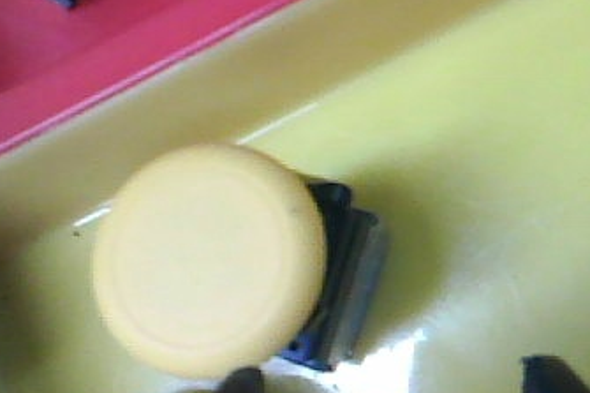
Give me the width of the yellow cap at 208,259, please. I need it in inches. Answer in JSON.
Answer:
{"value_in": 1.5}
